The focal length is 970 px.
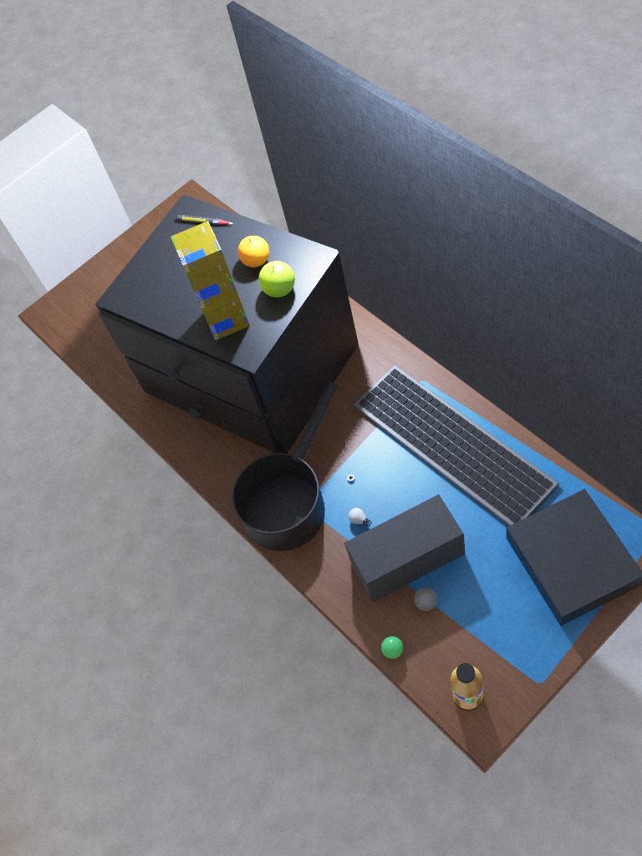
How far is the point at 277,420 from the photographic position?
1.907 metres

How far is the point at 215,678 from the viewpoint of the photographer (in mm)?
2751

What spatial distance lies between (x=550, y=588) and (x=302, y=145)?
1.288 m

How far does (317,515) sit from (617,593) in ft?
1.865

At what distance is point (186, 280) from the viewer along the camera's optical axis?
6.166ft

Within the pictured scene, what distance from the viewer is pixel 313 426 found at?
1912 mm

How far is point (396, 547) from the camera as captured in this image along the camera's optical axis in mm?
1766

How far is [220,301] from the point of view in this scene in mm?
1714

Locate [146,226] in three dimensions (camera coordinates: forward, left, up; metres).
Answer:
(2.395, 0.430, 0.496)

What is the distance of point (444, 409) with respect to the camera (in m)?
1.988

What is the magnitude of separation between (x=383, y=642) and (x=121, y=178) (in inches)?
103.40

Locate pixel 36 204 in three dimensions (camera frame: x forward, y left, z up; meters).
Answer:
(2.342, 0.687, 0.540)

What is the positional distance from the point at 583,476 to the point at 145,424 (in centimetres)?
92.2

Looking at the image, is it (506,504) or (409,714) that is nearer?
(506,504)

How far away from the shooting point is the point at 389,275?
8.394 feet

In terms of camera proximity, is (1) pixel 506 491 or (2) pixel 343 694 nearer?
(1) pixel 506 491

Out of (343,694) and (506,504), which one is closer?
(506,504)
